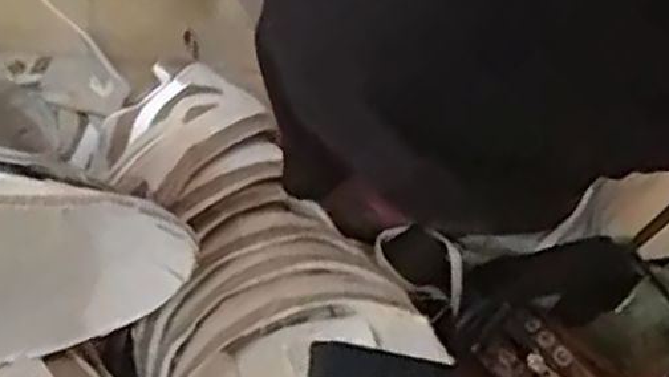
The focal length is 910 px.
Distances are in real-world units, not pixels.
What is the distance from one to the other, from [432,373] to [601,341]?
1.093 feet

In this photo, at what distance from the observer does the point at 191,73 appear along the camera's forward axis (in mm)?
594

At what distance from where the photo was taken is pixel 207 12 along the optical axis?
2.491 feet

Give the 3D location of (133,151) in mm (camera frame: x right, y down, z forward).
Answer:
(-126, -23, 569)

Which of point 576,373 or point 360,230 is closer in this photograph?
point 576,373

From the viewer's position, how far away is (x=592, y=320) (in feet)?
2.270

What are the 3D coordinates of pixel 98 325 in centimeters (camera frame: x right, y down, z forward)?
(-13.2, 7.7, 50.9)

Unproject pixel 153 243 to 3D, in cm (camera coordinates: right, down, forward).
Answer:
(-10.4, 3.1, 51.9)

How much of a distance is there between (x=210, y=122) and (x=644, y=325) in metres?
0.359

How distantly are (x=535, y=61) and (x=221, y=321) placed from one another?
0.281m

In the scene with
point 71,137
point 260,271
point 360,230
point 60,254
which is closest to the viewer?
point 60,254

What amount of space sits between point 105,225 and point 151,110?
96 millimetres

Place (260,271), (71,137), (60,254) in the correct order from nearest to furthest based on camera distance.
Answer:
(60,254), (260,271), (71,137)

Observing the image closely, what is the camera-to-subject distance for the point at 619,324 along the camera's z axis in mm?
692

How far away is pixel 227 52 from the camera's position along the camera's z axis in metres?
0.743

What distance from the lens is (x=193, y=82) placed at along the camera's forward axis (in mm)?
589

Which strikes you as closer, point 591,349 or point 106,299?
point 106,299

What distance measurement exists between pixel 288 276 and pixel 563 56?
0.261 meters

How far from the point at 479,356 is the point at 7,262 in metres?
0.283

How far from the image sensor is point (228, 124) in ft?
1.887

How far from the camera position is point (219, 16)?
2.484ft

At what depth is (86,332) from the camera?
50.6cm

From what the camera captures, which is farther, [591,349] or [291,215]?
[591,349]
